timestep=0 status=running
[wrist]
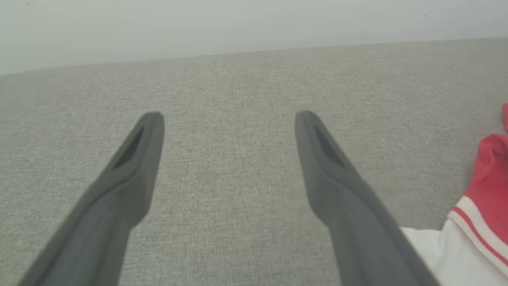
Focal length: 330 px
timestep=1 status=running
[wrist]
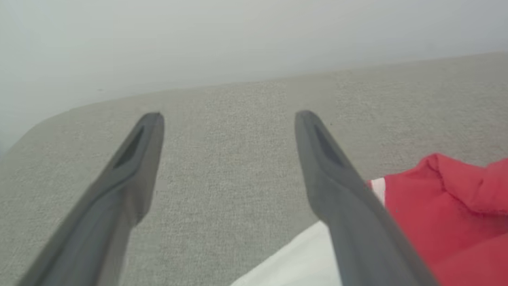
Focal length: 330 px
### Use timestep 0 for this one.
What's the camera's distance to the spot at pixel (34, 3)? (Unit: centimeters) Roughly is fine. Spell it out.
Fifty-one centimetres.

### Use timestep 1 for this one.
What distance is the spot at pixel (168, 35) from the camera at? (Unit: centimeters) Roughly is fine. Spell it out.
Fifty-seven centimetres.

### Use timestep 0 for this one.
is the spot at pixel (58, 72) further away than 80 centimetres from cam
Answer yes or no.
No.

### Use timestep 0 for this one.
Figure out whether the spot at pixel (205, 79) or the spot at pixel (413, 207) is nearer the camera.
The spot at pixel (413, 207).

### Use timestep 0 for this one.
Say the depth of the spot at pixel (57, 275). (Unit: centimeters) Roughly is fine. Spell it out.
Six centimetres.

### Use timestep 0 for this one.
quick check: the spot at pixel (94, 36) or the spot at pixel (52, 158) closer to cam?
The spot at pixel (52, 158).

